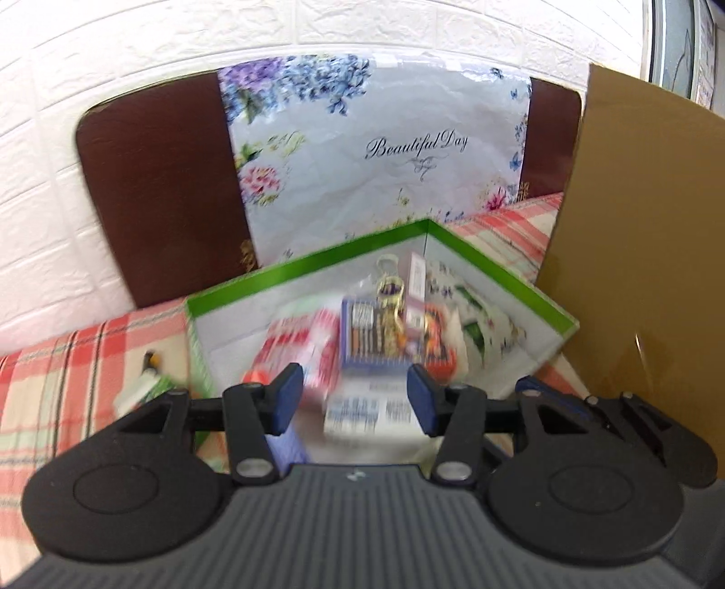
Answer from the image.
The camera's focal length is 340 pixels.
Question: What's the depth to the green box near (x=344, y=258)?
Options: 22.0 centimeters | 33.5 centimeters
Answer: 33.5 centimeters

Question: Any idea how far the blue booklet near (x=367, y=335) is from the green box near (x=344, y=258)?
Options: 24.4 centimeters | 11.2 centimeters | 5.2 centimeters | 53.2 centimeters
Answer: 11.2 centimeters

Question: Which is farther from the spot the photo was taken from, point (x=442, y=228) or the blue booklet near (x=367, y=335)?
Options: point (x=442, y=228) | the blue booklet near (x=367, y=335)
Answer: point (x=442, y=228)

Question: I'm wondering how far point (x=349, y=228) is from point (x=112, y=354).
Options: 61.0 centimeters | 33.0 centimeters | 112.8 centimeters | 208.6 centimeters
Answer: 33.0 centimeters

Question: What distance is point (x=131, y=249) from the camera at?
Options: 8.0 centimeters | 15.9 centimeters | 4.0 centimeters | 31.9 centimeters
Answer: 31.9 centimeters

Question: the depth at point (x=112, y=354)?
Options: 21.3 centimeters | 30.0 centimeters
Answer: 30.0 centimeters

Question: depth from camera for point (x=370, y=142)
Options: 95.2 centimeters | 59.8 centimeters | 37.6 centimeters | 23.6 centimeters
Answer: 37.6 centimeters

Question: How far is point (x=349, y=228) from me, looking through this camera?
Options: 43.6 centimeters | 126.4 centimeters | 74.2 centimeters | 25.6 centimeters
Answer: 43.6 centimeters

